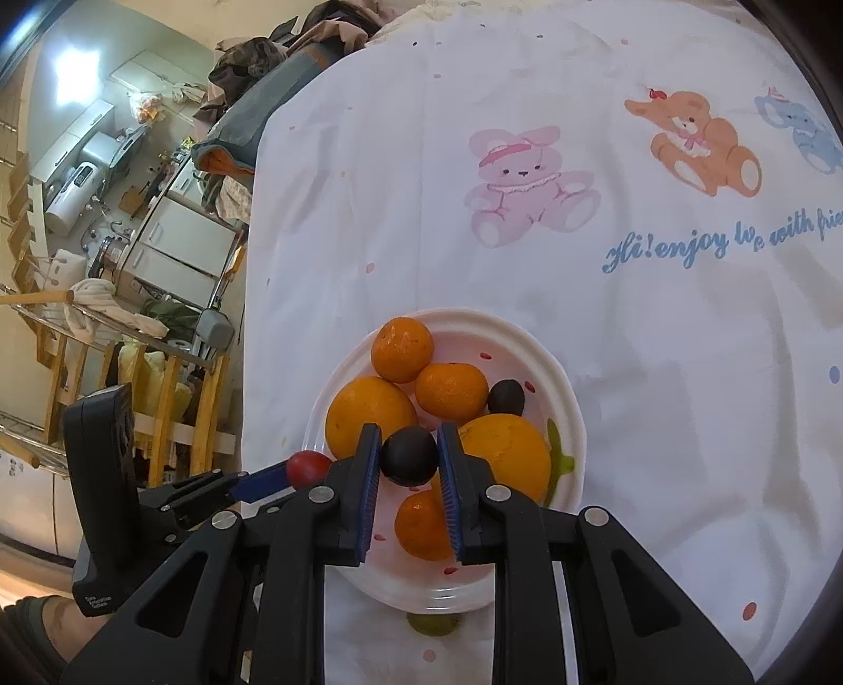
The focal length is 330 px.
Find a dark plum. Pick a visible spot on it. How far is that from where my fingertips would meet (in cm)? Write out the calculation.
Where the fingertips would meet: at (411, 440), depth ≈ 12.9 cm
Dark plum: at (408, 454), depth ≈ 10.5 cm
Ahead = object depth − fingertip depth = 10.5 − 12.9 = -2.4 cm
Right of the fingertips ≈ -0.1 cm
Down from the fingertips ≈ -0.2 cm
Distance = √(ahead² + right² + down²) = √((-2.4)² + (-0.1)² + (-0.2)²) = 2.4 cm
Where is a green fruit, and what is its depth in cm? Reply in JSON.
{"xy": [432, 624], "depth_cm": 14.2}
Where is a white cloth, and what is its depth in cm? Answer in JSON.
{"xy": [527, 237], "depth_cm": 21.3}
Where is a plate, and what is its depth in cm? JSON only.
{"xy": [567, 416], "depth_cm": 15.1}
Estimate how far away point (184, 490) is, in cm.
16.6
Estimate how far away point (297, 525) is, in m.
0.060
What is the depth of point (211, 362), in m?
1.329
